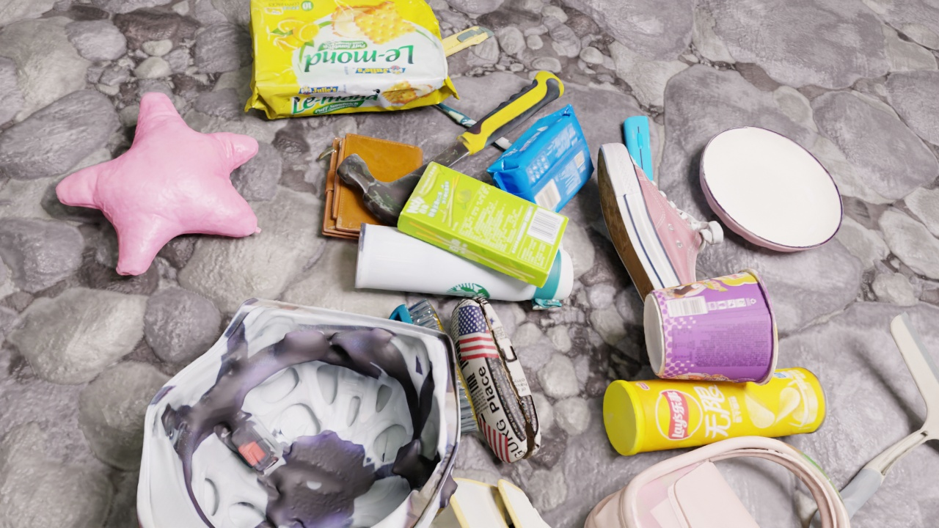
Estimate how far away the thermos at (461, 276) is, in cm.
69.9
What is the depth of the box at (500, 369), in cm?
64.8
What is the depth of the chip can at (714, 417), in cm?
67.1
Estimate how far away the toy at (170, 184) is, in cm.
67.2
